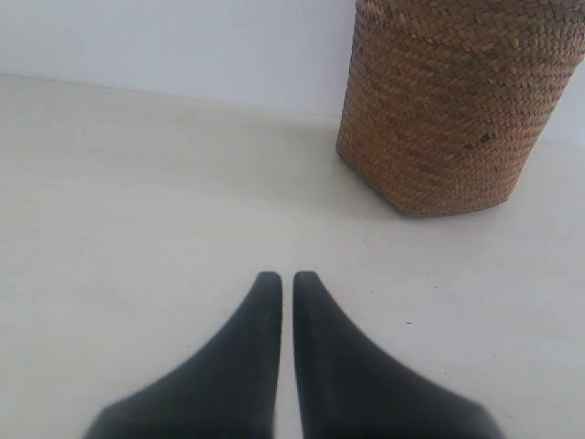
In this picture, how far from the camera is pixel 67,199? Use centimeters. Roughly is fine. Maybe 43 cm.
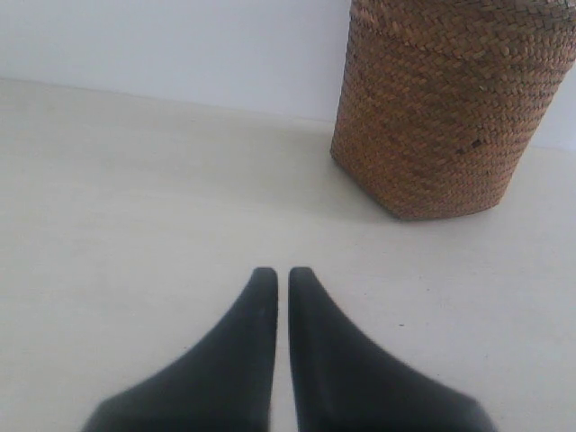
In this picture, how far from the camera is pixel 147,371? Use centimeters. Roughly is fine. Maybe 30 cm.
